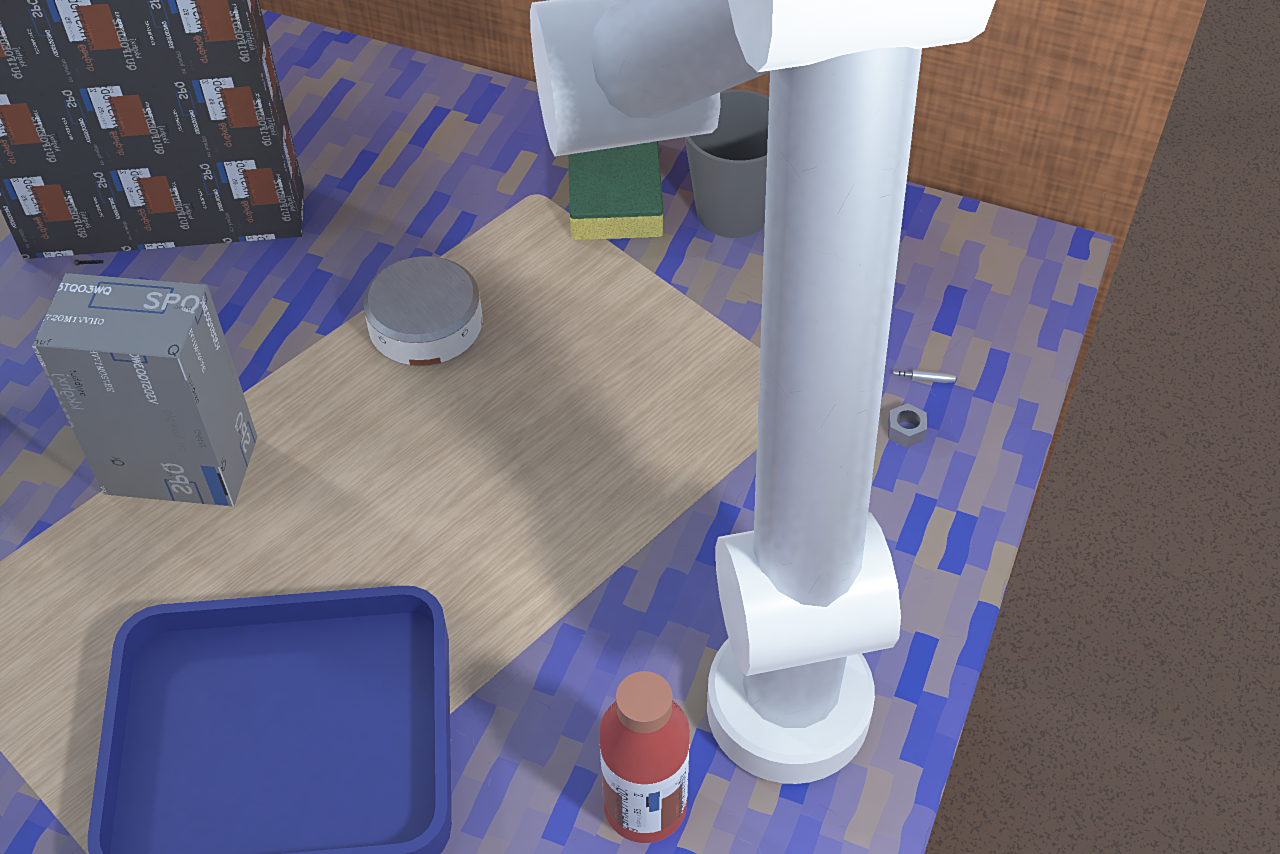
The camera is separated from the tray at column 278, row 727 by 38.1 inches.
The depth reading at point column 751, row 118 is 47.6 inches.
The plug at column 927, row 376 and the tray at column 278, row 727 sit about 20.2 inches from each other.
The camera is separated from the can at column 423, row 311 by 44.6 inches.
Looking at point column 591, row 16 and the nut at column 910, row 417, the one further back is the nut at column 910, row 417.
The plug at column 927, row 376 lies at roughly 44.5 inches from the camera.
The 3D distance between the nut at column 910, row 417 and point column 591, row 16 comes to 17.6 inches.
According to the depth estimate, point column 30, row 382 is 44.9 inches from the camera.
